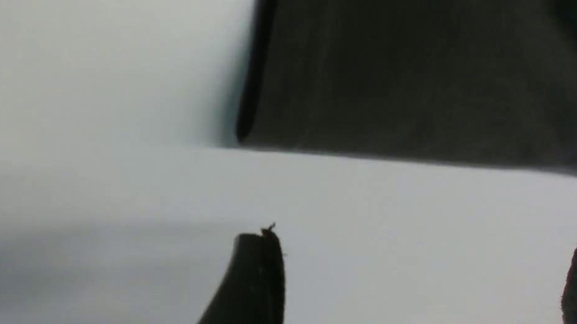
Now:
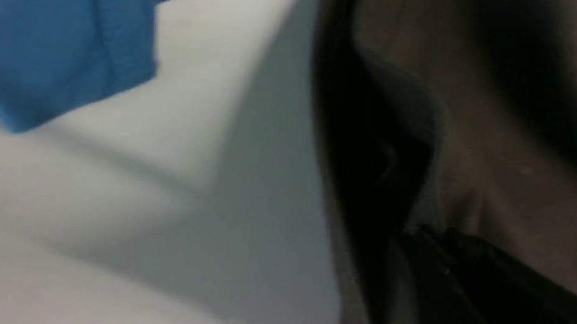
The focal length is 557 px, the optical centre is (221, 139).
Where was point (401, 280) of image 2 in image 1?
on the gripper
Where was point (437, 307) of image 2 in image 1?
on the gripper
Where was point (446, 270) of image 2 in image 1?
on the gripper
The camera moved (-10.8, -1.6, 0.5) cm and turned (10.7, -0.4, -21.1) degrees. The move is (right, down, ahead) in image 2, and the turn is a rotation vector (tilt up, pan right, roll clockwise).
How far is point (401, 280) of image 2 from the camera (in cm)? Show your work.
In image 1: it moves with the camera, so can't triangulate
Depth by eye ≈ 10.4 cm
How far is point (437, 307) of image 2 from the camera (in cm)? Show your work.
In image 1: it moves with the camera, so can't triangulate
Depth by eye ≈ 9.1 cm
